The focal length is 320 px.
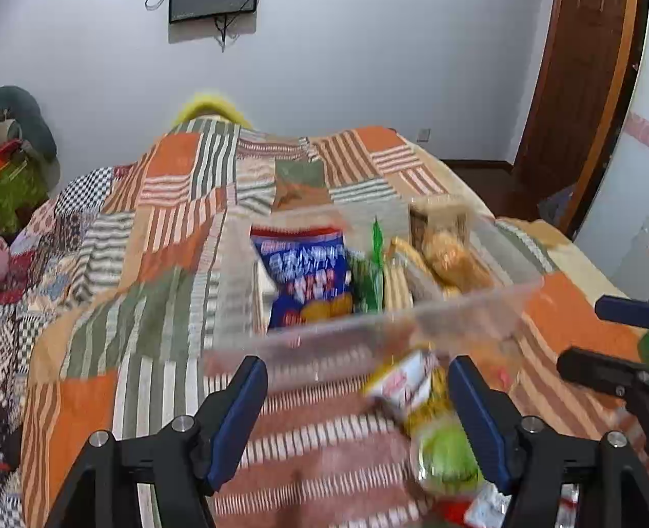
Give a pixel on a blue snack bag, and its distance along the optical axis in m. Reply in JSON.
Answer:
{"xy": [308, 276], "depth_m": 0.235}

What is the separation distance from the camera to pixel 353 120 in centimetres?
162.8

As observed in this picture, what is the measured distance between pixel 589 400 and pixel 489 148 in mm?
2300

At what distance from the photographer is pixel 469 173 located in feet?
6.55

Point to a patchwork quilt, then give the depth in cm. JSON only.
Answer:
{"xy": [163, 235], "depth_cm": 52.5}

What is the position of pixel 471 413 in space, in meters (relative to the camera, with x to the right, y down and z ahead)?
(0.044, 0.046, 0.081)

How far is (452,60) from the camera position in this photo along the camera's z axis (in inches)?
58.24

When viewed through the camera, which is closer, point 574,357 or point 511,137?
point 574,357

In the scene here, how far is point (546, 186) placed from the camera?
1771mm

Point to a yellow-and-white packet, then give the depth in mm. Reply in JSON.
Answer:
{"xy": [405, 384], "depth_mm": 189}

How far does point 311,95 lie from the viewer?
146.4cm

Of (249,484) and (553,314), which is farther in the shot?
(553,314)

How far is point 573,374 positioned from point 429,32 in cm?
187.6

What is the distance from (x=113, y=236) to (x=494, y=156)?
243.3cm

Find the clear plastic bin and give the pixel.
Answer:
(481, 306)

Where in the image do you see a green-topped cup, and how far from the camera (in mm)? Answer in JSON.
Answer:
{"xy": [448, 455], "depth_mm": 146}

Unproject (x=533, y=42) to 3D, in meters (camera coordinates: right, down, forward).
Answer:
(1.391, -1.603, 1.431)

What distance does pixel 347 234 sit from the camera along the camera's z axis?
0.32 m

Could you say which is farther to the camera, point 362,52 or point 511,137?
point 511,137

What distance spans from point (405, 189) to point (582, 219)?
1095 millimetres

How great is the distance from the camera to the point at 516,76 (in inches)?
63.59

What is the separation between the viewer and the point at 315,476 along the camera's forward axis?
17.7 centimetres
